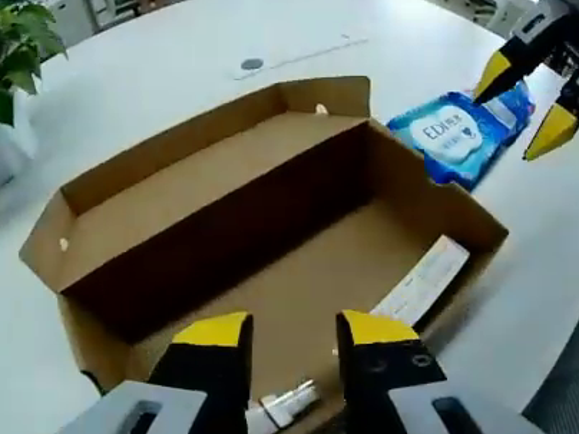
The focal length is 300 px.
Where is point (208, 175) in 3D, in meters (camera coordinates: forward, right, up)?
(0.252, -0.069, 0.035)

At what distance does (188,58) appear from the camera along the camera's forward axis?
50.5 cm

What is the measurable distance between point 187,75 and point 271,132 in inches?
11.02

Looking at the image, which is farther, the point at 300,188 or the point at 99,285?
the point at 300,188

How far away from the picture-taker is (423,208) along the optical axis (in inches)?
9.78

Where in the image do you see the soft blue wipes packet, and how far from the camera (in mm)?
[459,133], 314 mm

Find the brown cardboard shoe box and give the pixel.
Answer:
(258, 215)

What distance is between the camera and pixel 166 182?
27.8cm

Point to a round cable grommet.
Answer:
(251, 65)

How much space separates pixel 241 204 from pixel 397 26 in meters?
0.621

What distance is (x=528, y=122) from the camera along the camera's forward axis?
36.7 cm

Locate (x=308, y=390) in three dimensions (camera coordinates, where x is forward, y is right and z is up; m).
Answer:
(0.194, 0.013, -0.127)

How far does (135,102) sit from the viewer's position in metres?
0.434

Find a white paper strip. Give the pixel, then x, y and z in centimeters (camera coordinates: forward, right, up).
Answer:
[423,281], at (19.2, 9.1, -4.6)

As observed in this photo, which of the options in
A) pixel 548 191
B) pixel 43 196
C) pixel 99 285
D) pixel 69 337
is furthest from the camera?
pixel 43 196

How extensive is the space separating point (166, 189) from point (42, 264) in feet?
0.436

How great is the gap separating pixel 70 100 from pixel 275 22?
484 mm

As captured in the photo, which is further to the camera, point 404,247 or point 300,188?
point 404,247

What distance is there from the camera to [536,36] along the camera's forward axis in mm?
141

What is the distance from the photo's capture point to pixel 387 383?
67 mm

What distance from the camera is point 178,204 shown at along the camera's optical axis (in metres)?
0.221
